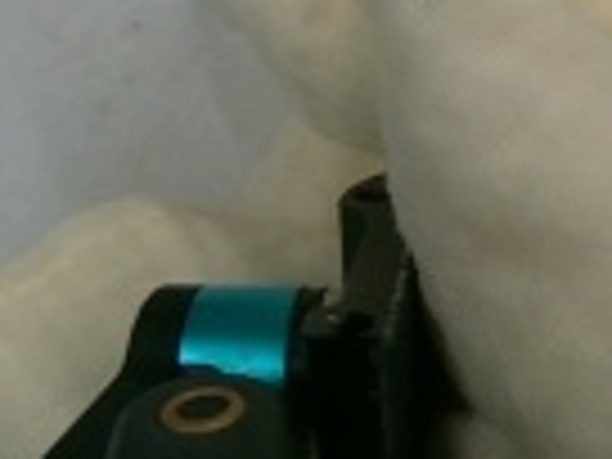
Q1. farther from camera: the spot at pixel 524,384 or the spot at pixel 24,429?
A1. the spot at pixel 24,429

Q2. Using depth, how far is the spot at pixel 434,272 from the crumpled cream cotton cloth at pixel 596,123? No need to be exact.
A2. about 19mm

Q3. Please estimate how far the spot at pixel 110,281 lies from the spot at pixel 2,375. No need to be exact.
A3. about 14mm

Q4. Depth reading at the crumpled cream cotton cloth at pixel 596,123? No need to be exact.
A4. about 81mm

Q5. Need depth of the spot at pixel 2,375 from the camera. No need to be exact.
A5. about 105mm

